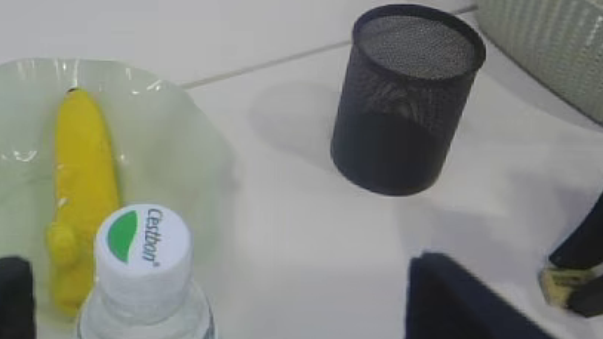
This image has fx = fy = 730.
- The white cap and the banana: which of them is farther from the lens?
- The banana.
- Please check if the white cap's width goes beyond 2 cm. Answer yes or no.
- Yes.
